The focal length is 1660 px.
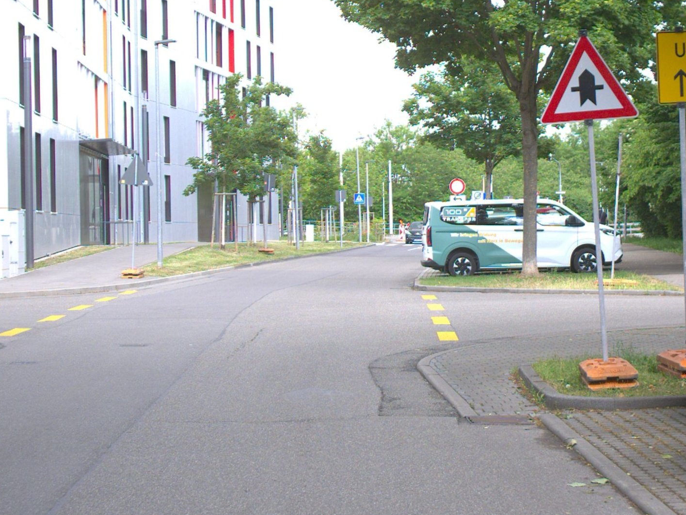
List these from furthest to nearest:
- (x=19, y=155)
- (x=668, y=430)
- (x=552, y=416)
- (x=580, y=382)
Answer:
(x=19, y=155) > (x=580, y=382) > (x=552, y=416) > (x=668, y=430)

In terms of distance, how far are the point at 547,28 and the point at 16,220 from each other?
14.6m

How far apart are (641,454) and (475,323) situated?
13.8 metres

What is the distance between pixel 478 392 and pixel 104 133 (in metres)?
46.5

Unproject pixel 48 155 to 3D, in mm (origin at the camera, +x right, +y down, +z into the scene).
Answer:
(-7655, -2629, 43145)

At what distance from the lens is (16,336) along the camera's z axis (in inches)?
886

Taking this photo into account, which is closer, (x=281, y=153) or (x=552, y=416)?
(x=552, y=416)

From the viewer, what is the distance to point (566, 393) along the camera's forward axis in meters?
13.7

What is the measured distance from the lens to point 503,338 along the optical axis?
21469mm

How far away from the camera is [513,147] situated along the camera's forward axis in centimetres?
6113

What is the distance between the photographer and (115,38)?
63.5 m

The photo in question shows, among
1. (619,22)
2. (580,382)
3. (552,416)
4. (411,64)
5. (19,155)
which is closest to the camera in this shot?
(552,416)

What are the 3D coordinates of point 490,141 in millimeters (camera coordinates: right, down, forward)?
(5455, -4220, 61253)

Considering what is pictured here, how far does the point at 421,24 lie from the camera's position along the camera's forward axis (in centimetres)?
3388

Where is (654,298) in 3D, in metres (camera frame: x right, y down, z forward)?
(5.51, 0.72, 29.38)

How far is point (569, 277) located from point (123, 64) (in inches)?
1297

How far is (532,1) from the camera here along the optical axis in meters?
32.4

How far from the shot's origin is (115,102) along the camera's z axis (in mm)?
63209

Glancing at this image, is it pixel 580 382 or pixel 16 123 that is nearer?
pixel 580 382

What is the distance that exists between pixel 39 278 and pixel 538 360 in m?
23.5

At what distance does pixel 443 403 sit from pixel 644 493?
495 cm

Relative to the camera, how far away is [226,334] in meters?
22.6

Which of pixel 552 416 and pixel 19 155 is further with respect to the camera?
pixel 19 155
